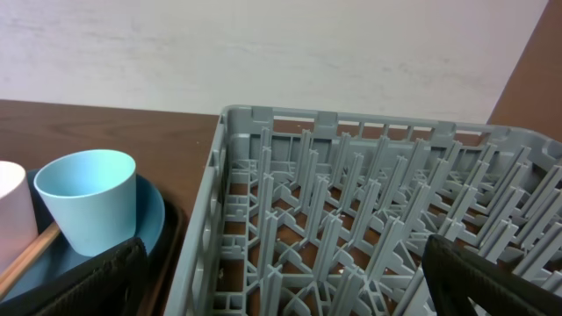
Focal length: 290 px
<question>how far forward along the approach axis is the light-blue cup relative to the finger tips
Use a full sentence.</question>
<answer>Moving straight along its axis, the tool tip reaches the level of the light-blue cup after 16.9 centimeters.</answer>
<question>how far forward along the approach axis is the plate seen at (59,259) relative to the finger tips
Use a full sentence.</question>
<answer>The gripper's remaining advance to be level with the plate is 12.7 centimeters.</answer>
<question>Estimate the left/right move needed to align the gripper with the light-blue cup. Use a full sentence.</question>
<answer>Seen from the wrist camera, the light-blue cup is offset from the fingertips by 19.2 centimeters to the left.</answer>
<question>Which way, and how far, should the hand shift sideways to be centered on the plate? Use a full sentence.</question>
<answer>The side-to-side move that centers the gripper on the plate is 20.6 centimeters to the left.</answer>
